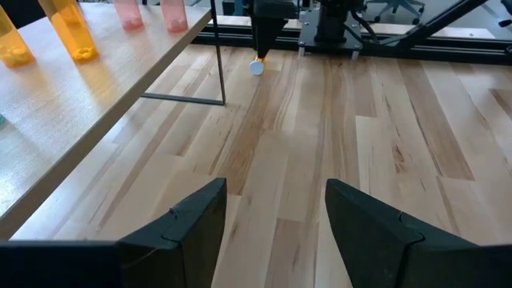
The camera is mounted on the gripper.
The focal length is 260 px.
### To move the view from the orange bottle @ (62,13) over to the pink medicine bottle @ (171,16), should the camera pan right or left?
Right.

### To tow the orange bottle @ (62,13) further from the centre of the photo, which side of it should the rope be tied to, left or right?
Left.

